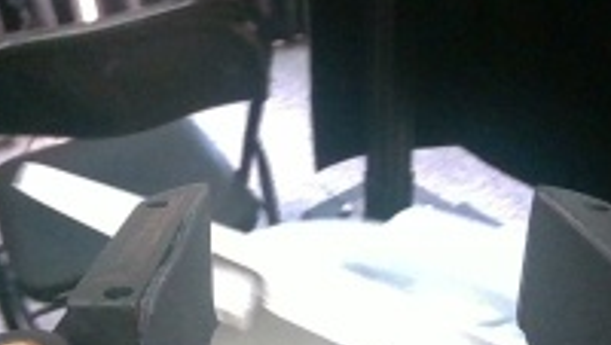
depth reading for the spot at pixel (x=490, y=206) ... 1.57m
the spot at pixel (x=539, y=132) behind the spot at pixel (x=172, y=157) (depth) ... 0.19m
the spot at pixel (x=151, y=141) depth value ... 1.12m
closest between the spot at pixel (x=374, y=62) and the spot at pixel (x=4, y=279) ... The spot at pixel (x=4, y=279)
